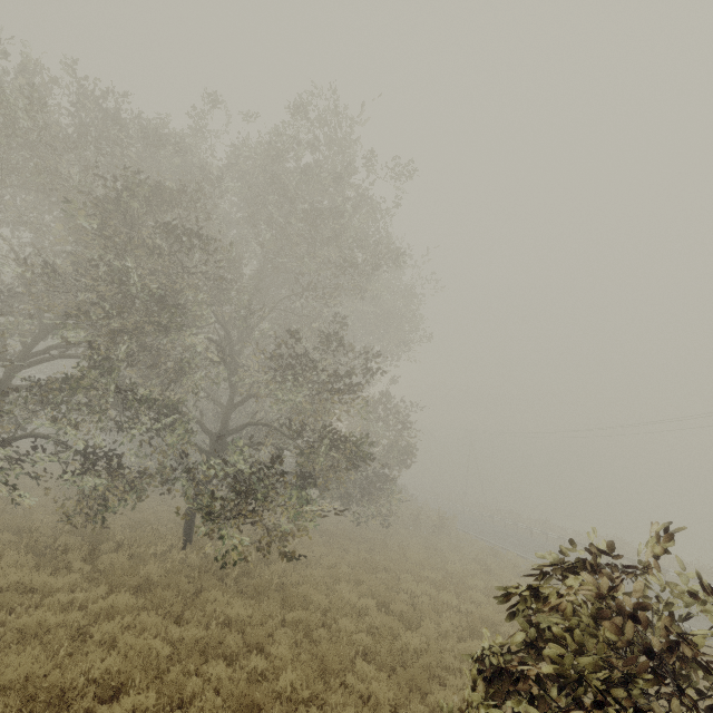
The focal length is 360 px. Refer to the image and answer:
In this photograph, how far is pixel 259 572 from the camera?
10961mm

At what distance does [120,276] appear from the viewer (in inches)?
356

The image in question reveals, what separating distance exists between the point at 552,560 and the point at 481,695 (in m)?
2.02

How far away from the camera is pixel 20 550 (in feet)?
28.5

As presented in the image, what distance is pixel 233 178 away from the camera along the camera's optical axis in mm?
14492

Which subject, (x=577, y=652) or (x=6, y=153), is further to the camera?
(x=6, y=153)

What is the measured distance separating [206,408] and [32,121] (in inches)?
616

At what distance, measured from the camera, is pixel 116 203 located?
847 cm

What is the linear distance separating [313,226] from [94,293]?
701cm

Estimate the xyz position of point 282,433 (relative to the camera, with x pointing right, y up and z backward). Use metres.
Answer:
(-2.69, -2.81, -12.95)

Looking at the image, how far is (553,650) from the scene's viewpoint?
324 centimetres

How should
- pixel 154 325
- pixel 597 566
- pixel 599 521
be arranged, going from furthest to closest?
1. pixel 599 521
2. pixel 154 325
3. pixel 597 566

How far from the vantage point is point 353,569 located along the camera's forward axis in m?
13.1

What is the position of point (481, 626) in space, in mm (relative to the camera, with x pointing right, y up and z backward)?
(3584, -7726, -10195)

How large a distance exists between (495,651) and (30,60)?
55.4 ft

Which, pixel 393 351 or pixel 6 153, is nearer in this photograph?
pixel 6 153

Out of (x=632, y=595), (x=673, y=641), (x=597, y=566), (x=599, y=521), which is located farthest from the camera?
(x=599, y=521)

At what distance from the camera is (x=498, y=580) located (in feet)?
49.3

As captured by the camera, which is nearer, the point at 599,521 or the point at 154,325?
the point at 154,325

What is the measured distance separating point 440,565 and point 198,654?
38.9 ft

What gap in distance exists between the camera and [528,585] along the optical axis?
12.1 ft

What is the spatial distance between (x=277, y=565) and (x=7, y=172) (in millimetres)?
14350

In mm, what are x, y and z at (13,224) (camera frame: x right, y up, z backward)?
(-13003, 5011, -13531)
